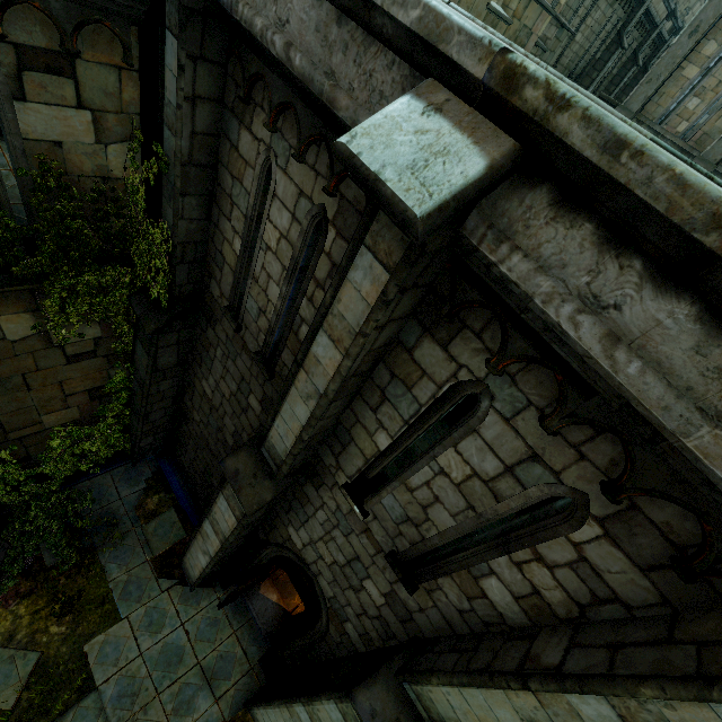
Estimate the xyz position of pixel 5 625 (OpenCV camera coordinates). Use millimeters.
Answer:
(-6821, 5070, 6918)

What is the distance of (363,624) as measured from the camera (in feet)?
17.0

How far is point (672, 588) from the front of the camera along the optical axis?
87.9 inches

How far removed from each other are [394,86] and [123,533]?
1012 centimetres

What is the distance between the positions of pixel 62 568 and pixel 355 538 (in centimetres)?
702

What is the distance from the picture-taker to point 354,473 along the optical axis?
173 inches

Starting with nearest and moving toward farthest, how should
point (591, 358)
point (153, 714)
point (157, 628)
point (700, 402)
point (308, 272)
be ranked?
point (700, 402) < point (591, 358) < point (308, 272) < point (153, 714) < point (157, 628)

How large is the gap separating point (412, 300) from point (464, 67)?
1.41 m

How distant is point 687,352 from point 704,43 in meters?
16.8

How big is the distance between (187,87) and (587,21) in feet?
66.8

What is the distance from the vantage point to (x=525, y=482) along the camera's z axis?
109 inches

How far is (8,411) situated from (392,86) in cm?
825

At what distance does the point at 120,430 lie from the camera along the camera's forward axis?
8430 mm

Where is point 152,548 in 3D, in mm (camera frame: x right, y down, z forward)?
(-4811, 4341, 8344)

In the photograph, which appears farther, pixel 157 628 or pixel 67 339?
pixel 157 628

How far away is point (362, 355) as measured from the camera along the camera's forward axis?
3066 mm

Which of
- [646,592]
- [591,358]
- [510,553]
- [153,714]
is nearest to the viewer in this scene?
[591,358]

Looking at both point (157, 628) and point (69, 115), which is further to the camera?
point (157, 628)

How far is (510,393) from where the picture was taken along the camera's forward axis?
2635 millimetres

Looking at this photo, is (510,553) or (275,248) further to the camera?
(275,248)

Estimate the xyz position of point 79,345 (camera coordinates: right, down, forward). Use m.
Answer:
(-5.08, -0.28, 6.52)

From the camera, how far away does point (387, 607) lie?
469 cm

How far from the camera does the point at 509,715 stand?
116 inches
